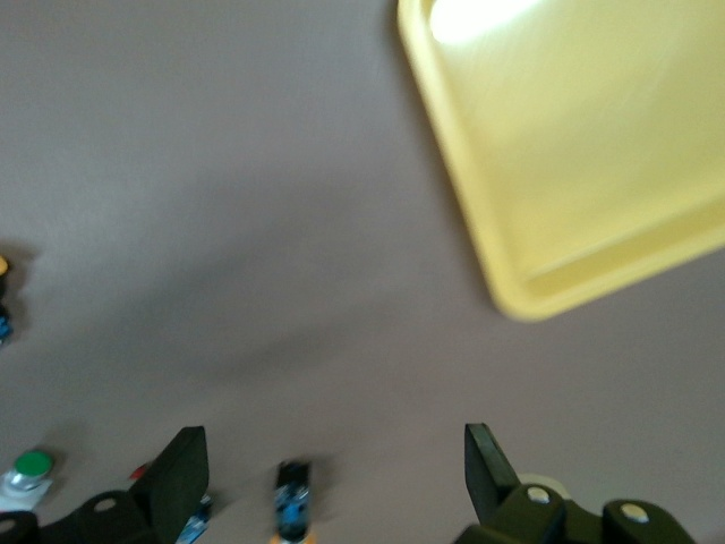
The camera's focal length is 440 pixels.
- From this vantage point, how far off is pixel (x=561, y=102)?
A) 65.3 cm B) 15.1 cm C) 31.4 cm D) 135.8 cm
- C
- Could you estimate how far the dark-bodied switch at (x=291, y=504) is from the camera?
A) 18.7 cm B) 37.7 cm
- B
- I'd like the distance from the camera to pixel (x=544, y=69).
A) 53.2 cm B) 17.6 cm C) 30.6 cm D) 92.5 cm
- C
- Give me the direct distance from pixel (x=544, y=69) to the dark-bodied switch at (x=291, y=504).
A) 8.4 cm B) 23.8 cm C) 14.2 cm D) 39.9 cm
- D
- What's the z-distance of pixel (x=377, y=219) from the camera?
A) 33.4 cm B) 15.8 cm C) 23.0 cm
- A
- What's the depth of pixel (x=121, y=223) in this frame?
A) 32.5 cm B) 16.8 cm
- A
